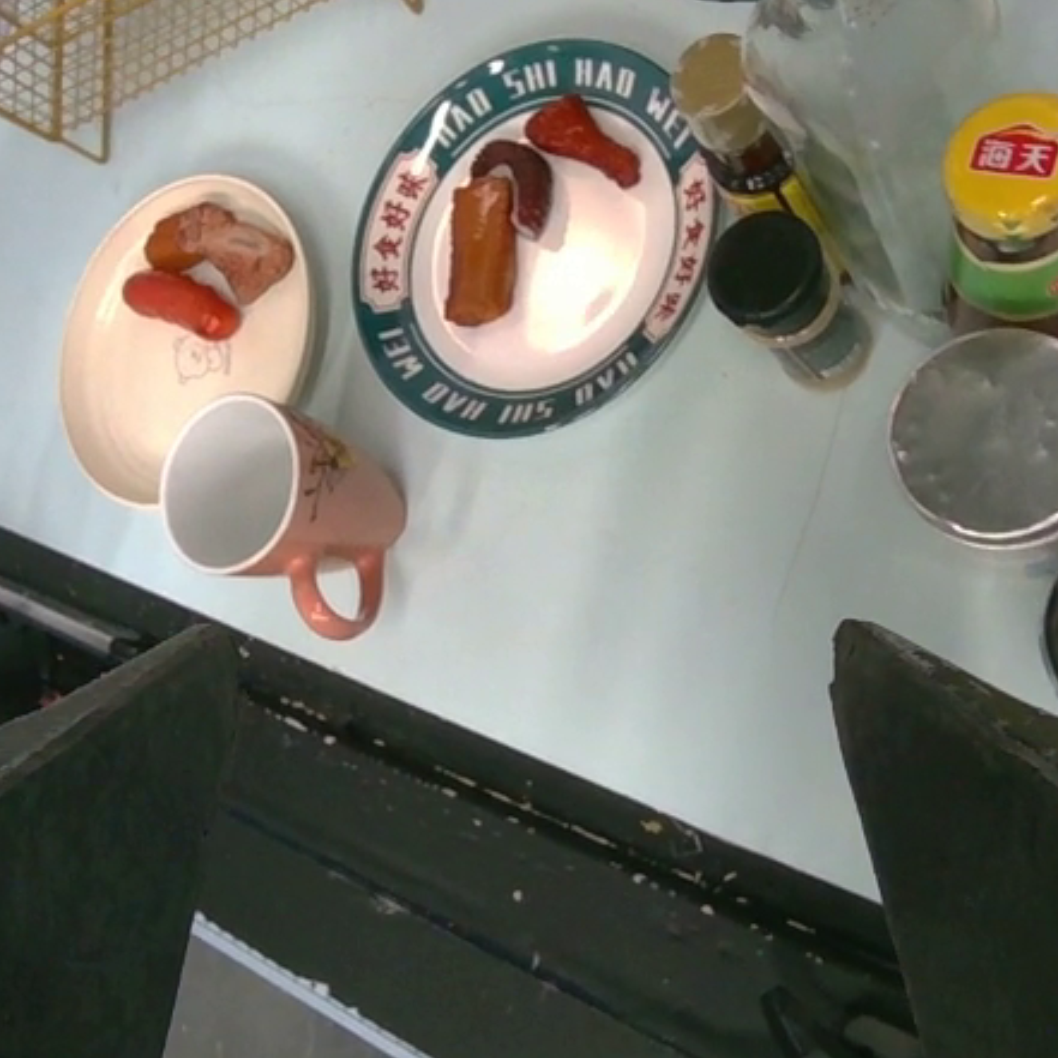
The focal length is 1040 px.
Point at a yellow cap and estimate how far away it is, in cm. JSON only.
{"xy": [1018, 154], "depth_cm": 23.7}
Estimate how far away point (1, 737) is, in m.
0.099
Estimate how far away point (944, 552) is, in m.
0.412
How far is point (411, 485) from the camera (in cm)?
53.7
